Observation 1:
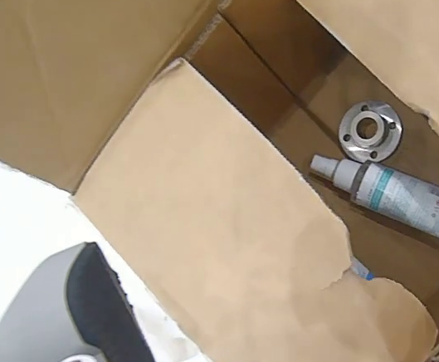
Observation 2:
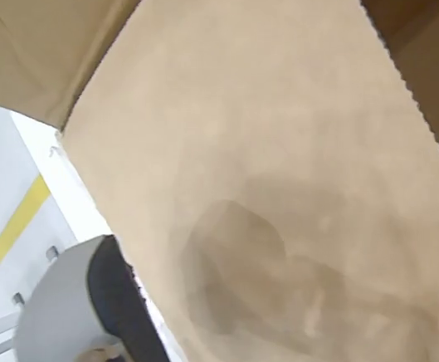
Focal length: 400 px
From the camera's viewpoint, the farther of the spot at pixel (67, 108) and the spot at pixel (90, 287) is the spot at pixel (67, 108).
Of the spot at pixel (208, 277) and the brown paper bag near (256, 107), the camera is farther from the spot at pixel (208, 277).
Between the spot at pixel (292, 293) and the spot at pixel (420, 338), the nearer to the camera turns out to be the spot at pixel (420, 338).
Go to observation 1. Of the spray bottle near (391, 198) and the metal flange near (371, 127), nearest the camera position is the spray bottle.
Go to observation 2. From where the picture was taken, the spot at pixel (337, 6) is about 0.087 m away.
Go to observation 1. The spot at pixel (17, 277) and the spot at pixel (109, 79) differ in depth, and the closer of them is the spot at pixel (109, 79).
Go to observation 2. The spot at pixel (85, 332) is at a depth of 0.095 m.
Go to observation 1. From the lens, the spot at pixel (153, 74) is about 0.274 m away.
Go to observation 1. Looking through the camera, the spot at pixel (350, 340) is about 0.197 m away.
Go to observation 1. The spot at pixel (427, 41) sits 0.224 m from the camera.
